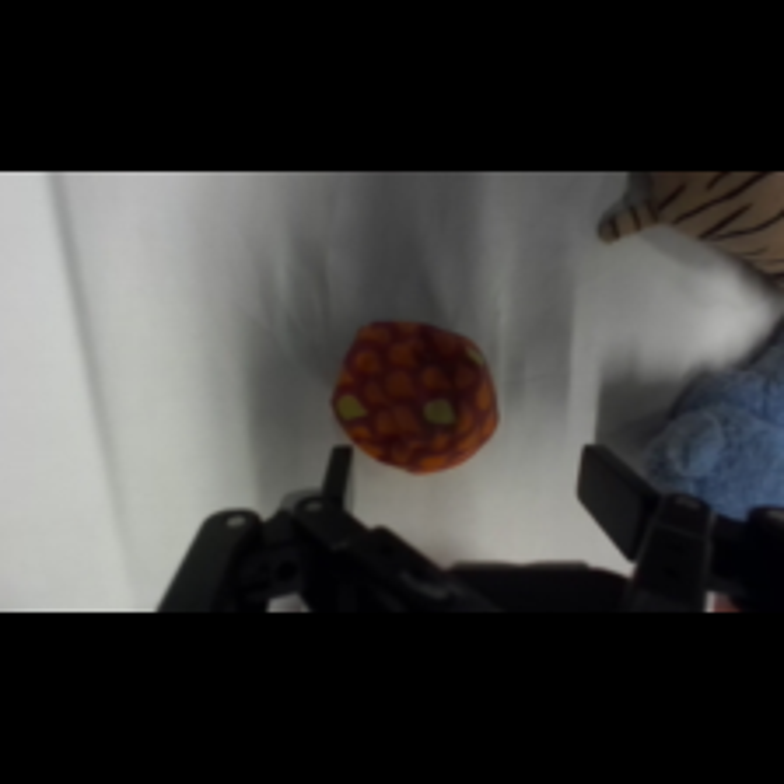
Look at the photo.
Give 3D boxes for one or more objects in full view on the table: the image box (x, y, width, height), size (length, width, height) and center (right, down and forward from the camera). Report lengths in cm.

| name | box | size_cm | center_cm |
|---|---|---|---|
| orange patterned ball | [332, 322, 168, 150] | [6.0, 5.6, 5.2] | [0.7, -0.1, 18.1] |

